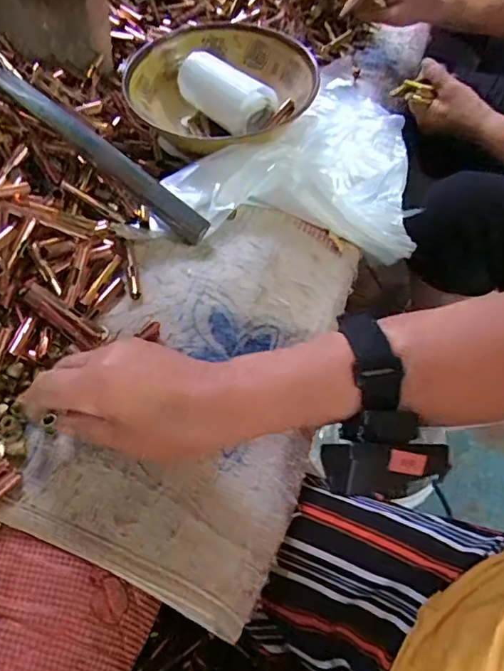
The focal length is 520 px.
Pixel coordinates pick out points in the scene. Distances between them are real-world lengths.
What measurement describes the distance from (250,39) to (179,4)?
0.806 feet

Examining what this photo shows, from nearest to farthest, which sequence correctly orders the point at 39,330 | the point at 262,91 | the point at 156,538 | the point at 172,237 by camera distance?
the point at 156,538 → the point at 39,330 → the point at 172,237 → the point at 262,91

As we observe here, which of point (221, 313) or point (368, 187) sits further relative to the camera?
point (368, 187)

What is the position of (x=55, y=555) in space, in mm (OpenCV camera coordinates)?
(-116, 130, 300)

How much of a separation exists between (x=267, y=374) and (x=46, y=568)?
17.2cm

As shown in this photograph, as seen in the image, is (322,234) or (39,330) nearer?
(39,330)

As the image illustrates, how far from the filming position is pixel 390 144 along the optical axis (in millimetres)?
589

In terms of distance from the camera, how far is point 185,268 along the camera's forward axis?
0.442m

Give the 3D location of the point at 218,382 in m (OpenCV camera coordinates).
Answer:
(-0.021, 0.029, 0.311)

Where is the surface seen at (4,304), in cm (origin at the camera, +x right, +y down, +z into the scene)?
(-18.3, -2.3, 37.7)

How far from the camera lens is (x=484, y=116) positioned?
26.18 inches

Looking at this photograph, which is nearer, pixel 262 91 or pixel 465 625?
pixel 465 625

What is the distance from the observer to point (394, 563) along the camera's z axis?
380 mm

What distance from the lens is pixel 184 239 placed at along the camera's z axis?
46.0 centimetres

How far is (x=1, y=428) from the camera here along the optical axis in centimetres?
33.9

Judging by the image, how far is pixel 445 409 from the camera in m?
0.314

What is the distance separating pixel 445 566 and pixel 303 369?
0.195 meters

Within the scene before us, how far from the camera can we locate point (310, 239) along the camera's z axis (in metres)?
0.520

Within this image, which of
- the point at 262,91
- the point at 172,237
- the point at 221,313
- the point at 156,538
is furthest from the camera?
the point at 262,91

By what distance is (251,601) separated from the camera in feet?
1.094

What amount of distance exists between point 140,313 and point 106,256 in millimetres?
64

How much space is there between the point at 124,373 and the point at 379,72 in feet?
2.119

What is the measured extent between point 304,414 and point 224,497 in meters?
0.094
